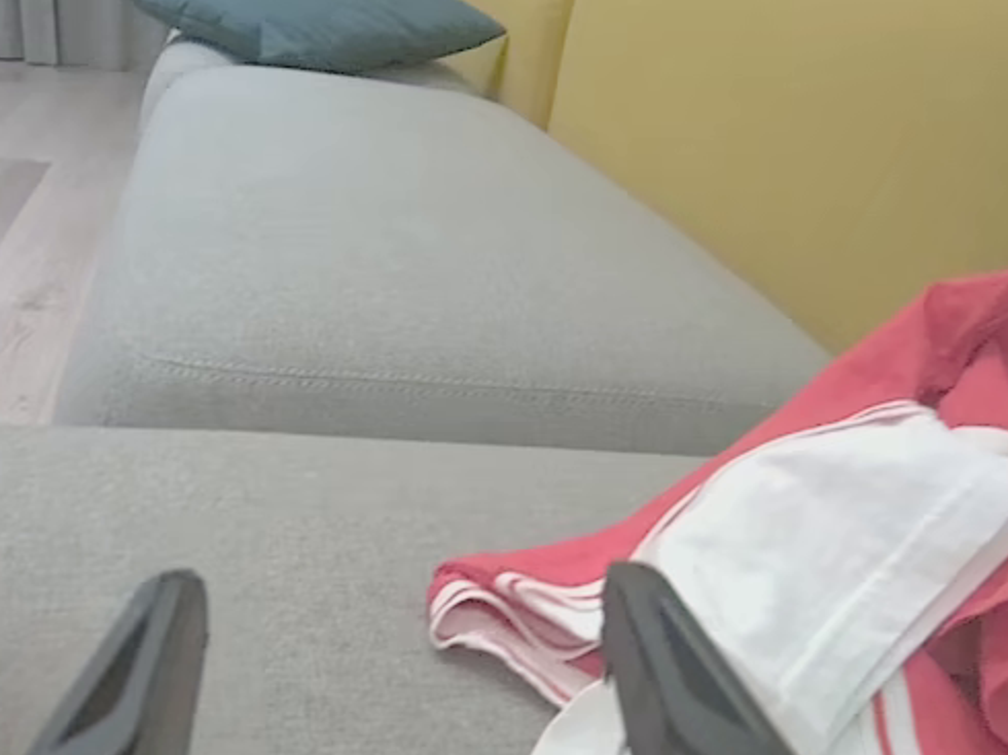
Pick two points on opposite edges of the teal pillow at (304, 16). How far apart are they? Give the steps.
True span ≈ 57.3 cm
Edge pixels: (151, 16), (486, 16)
Span in the image = 486 - 151 = 335 px
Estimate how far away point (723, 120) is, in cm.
103.8
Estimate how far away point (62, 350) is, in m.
1.40
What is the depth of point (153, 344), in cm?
61.5
